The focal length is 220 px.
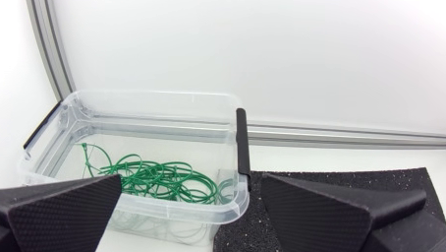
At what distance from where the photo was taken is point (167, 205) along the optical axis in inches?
7.26

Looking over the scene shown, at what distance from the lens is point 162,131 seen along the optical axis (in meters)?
0.483

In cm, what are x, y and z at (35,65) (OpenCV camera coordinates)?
(-38.4, -12.8, 33.0)

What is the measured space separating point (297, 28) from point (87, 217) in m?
0.421

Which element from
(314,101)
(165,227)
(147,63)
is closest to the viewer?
(165,227)

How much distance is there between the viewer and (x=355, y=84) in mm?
442

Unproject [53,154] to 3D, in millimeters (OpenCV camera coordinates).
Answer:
(-290, 53, 302)

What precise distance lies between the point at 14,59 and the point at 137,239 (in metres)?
0.403

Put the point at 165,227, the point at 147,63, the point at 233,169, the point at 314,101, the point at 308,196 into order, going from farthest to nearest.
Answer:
the point at 314,101, the point at 147,63, the point at 165,227, the point at 233,169, the point at 308,196

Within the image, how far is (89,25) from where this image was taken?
36.2cm

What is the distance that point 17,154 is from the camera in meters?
0.297

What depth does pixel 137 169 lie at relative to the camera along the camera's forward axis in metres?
0.399

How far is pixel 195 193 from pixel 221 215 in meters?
0.199

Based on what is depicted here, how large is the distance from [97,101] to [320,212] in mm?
370

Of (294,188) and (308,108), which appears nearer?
(294,188)

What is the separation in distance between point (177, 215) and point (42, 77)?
430mm

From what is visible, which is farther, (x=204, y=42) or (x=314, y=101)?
(x=314, y=101)

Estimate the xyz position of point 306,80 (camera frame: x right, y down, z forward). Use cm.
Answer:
(18.1, -9.5, 44.4)

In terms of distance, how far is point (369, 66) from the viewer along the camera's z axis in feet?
1.346

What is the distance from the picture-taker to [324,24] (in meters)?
0.363

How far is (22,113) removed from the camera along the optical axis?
0.308 metres

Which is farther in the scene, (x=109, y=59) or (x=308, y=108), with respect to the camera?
(x=308, y=108)

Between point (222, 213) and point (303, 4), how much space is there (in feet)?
1.197
